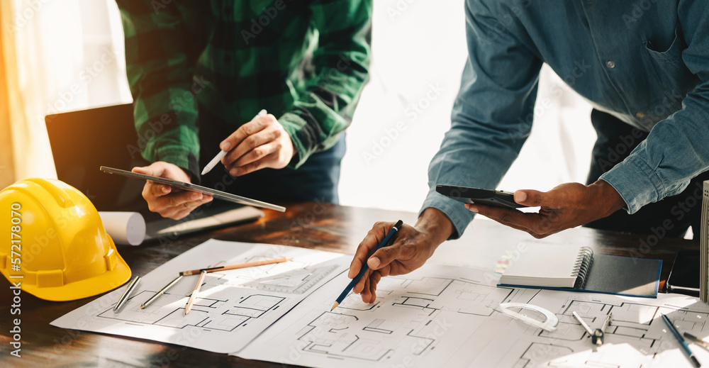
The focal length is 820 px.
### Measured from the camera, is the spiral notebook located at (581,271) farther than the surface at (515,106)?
No.

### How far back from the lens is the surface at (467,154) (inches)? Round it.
Approximately 47 inches.

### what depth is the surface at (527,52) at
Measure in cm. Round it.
The depth is 122 centimetres.

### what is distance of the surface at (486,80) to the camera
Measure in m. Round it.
About 1.22 metres from the camera.

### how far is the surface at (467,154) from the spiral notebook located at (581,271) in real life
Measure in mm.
Around 257 millimetres, point to point.

